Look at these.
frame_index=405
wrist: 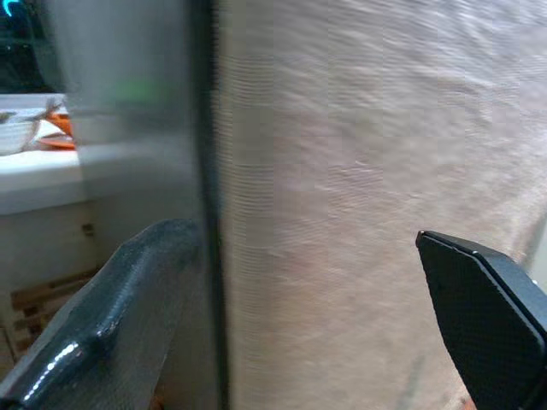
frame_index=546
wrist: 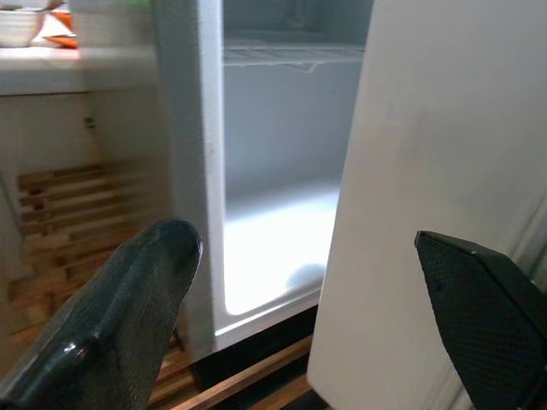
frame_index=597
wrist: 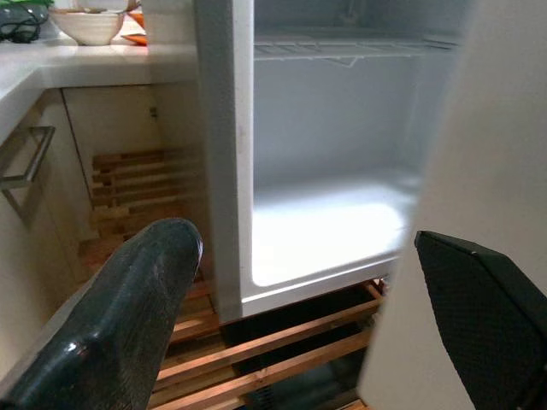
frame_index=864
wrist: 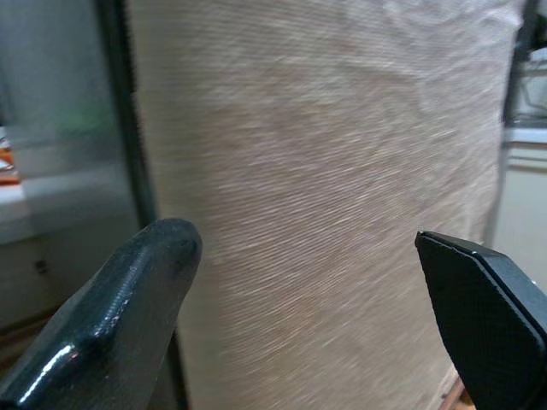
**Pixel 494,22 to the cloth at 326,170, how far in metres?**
approximately 0.163 m

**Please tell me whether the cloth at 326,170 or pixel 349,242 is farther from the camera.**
pixel 349,242

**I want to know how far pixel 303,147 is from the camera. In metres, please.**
approximately 0.117 m

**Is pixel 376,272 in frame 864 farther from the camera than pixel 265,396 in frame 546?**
no

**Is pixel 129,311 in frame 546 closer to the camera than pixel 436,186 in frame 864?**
yes

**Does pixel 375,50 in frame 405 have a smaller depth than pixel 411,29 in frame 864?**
yes

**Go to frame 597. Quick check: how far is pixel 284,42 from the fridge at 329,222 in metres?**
approximately 0.223 m

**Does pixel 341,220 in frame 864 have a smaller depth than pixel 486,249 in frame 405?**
no

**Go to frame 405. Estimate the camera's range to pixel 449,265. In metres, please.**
approximately 0.084 m

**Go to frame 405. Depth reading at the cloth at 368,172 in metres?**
approximately 0.132 m

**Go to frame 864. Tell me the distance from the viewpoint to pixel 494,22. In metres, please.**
approximately 0.201 m

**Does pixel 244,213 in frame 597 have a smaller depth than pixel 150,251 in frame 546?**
no

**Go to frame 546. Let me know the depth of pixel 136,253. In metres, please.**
approximately 0.072 m

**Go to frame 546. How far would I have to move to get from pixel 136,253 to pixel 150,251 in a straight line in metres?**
approximately 0.003 m

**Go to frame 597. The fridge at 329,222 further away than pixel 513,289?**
yes

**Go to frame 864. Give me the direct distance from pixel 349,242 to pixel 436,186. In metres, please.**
approximately 0.079 m

